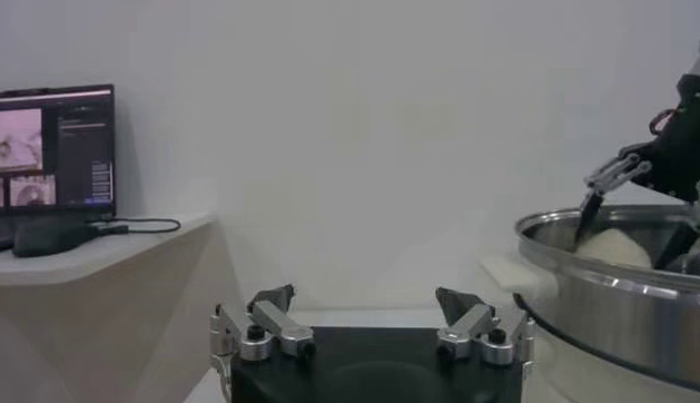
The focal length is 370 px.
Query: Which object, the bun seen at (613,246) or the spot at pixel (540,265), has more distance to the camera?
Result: bun seen at (613,246)
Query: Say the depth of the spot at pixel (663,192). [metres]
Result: 0.363
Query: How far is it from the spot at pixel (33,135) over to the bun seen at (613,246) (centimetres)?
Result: 98.7
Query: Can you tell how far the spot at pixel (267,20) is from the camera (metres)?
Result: 0.680
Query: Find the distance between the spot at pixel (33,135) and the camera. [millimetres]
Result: 717
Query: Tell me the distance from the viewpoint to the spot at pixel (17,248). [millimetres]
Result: 452
